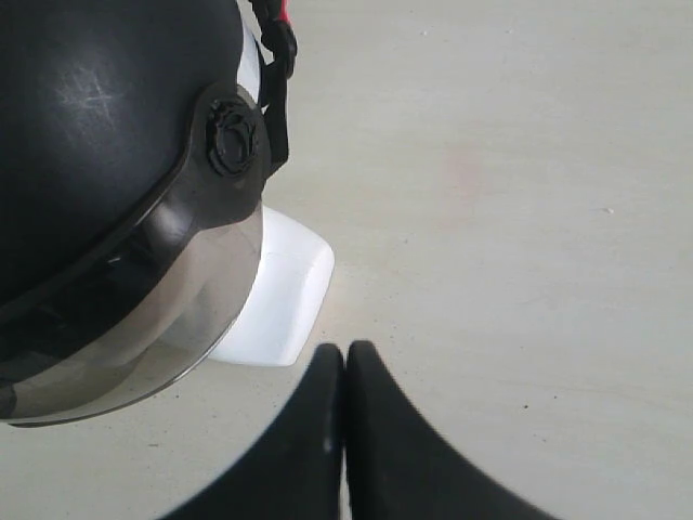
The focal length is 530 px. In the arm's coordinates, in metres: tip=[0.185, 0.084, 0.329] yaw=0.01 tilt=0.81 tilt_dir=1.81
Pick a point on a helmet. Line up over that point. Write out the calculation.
Helmet: pixel (99, 142)
Spot straight below the gripper: (436, 453)
Offset right in the image ≈ -0.089 m
Offset up in the image ≈ 0.085 m
Image right, in the arm's axes = (cos(yaw), sin(yaw)) = (cos(0.01), sin(0.01)) = (1.000, 0.010)
Image up, in the arm's axes = (-sin(yaw), cos(yaw)) = (-0.010, 1.000)
Move = offset right × image right + offset up × image up = -0.089 × (1.000, 0.010) + 0.085 × (-0.010, 1.000) = (-0.090, 0.084) m
Goal = tip + move = (0.185, 0.084) + (-0.090, 0.084) = (0.095, 0.168) m
Length of the move = √((-0.090)² + 0.084²) = 0.123 m
Lined up to begin with (within 0.02 m)? 0.123 ≥ 0.02, so no
